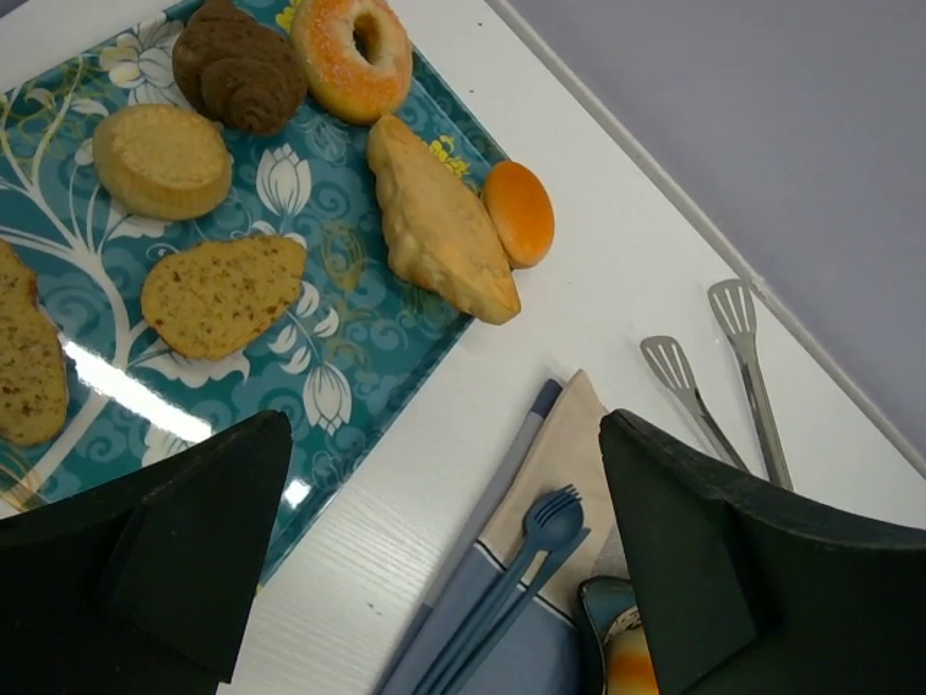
**Question:** For the smooth orange bun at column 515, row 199 to end up at the dark ridged croissant, does it shift right or left?
**Answer:** left

**Question:** In the picture, would the sugared doughnut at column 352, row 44 be moved right or left to get to the smooth orange bun?
**Answer:** right

**Question:** For the smooth orange bun to reach the sugared doughnut, which vertical direction in the image does it need to move?
**Answer:** up

**Question:** If the robot picked up the dark ridged croissant and carried it over to the smooth orange bun, would it move up or down in the image?
**Answer:** down

